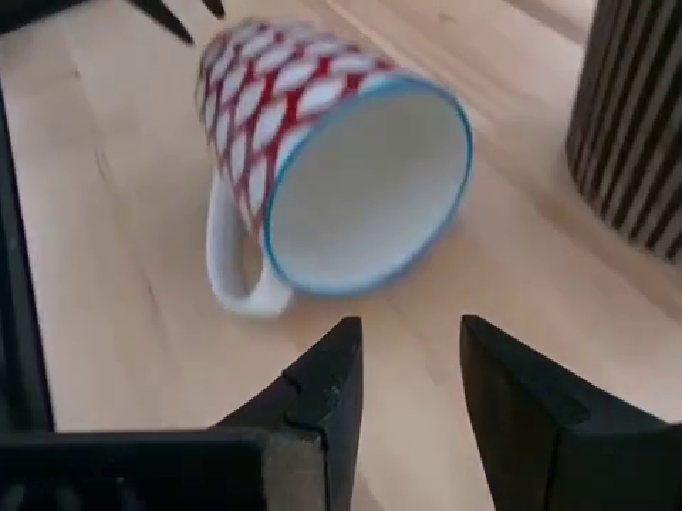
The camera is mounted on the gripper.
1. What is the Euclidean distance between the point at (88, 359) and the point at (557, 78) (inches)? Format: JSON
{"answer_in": 10.7}
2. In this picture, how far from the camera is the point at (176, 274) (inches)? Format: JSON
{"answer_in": 8.7}
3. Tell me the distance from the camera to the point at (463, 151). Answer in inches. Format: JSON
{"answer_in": 6.6}
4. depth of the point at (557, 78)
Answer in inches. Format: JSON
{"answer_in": 9.7}
